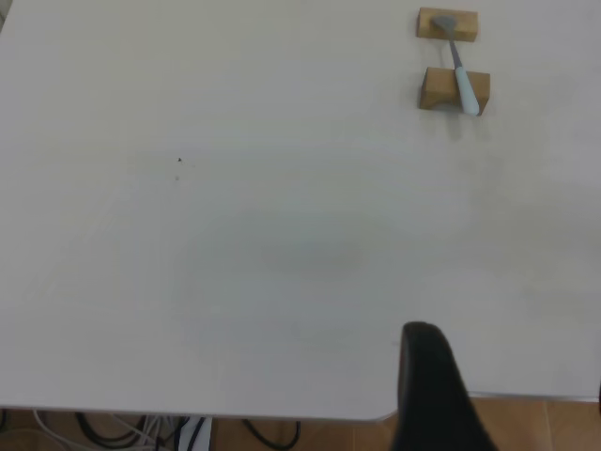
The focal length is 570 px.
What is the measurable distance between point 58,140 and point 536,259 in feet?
1.497

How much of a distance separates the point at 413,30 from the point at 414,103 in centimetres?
9.6

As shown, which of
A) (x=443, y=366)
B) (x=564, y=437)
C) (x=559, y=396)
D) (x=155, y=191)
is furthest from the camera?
(x=564, y=437)

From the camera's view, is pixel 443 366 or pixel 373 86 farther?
pixel 373 86

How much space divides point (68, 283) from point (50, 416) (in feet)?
3.473

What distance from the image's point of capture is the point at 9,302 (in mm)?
490

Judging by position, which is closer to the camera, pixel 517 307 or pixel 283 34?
pixel 517 307

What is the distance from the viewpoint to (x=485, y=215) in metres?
0.522

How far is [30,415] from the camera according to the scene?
1.403 meters

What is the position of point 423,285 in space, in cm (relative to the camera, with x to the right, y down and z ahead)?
(10.0, 4.6, 49.3)

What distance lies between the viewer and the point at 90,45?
61.2 centimetres

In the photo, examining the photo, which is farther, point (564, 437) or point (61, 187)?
point (564, 437)

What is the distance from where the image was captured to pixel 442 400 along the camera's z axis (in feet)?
0.304

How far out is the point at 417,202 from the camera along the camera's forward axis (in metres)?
0.528

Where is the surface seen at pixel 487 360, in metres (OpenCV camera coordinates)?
(0.145, 0.103, 0.465)

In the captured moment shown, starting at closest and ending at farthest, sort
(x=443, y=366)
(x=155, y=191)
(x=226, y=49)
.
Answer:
(x=443, y=366), (x=155, y=191), (x=226, y=49)

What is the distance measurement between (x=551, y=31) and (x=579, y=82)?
7.0 centimetres

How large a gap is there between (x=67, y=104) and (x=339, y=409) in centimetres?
39.6

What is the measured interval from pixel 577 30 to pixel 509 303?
12.74 inches

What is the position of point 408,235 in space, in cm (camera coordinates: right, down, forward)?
(9.0, 0.3, 51.3)

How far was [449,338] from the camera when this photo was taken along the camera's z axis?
473 millimetres

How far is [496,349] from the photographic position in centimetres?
46.9

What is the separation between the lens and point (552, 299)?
1.597 ft
